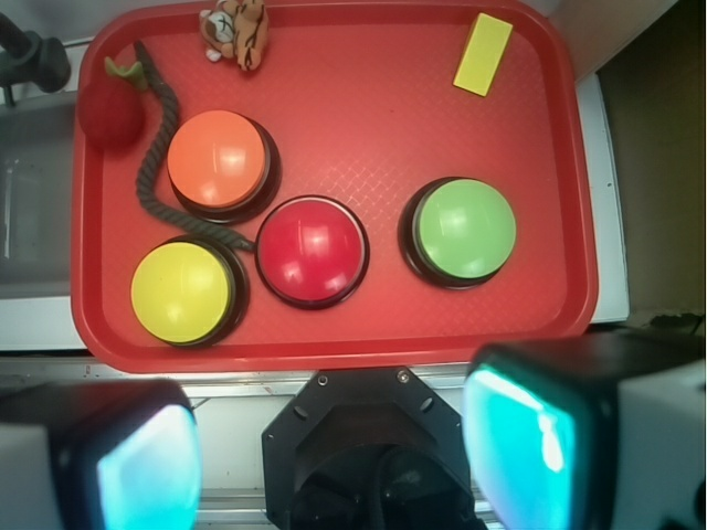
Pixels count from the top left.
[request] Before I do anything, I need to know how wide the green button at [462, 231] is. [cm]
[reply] 7.2 cm, roughly.
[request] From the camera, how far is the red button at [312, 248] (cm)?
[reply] The camera is 24.9 cm from the red button at [312, 248].
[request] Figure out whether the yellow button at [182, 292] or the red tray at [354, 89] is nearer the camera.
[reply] That would be the yellow button.
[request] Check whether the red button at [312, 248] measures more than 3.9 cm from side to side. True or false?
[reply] true
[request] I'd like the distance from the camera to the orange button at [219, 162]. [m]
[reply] Its depth is about 0.249 m.
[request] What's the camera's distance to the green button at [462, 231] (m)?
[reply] Somewhere near 0.259 m.
